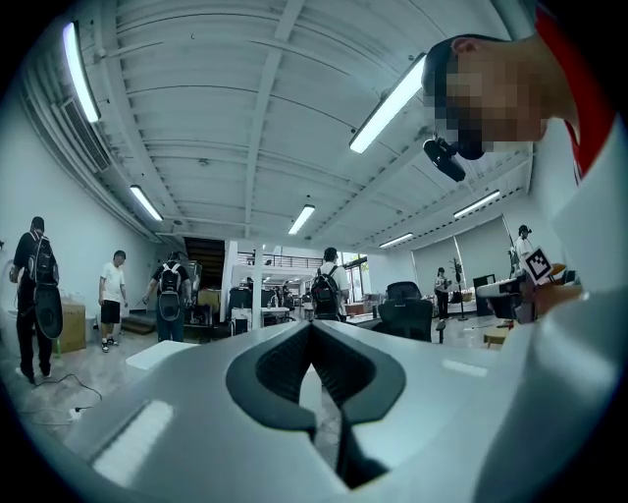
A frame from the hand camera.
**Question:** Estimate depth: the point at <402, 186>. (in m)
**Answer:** 2.42 meters.

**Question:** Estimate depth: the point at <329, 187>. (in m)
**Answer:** 2.52 meters.

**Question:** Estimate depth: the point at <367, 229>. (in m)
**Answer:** 4.26 meters.

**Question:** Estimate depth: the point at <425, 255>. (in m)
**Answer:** 4.61 meters.

